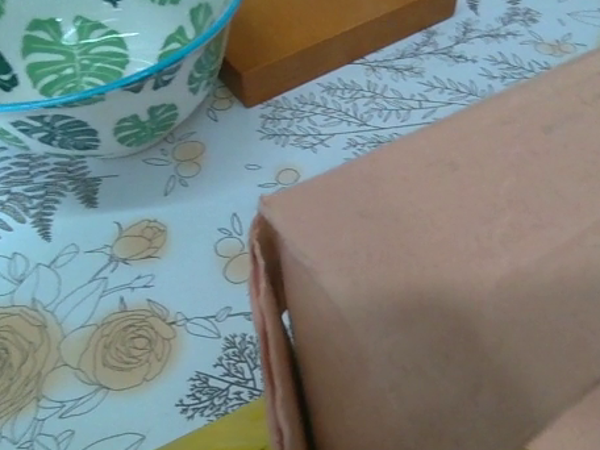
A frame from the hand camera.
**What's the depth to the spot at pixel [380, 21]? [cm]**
22.9 centimetres

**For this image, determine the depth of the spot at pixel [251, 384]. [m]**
0.149 metres

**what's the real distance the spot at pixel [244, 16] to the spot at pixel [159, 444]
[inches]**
7.0 inches

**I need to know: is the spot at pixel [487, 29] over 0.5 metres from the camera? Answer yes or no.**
no

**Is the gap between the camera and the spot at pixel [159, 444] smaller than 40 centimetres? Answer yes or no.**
yes

